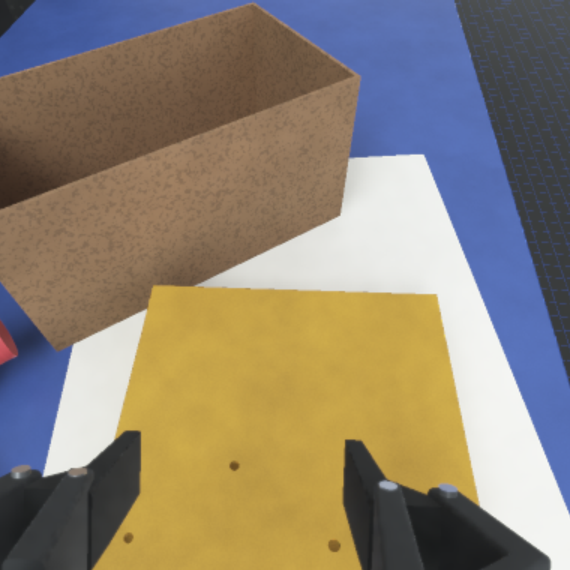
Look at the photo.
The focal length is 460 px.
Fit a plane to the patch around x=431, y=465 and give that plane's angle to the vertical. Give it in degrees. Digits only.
90
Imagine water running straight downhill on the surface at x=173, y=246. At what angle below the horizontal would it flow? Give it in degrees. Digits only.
90
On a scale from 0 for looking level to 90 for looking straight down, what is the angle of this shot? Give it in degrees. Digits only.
53
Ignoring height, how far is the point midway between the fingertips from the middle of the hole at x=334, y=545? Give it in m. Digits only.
0.04
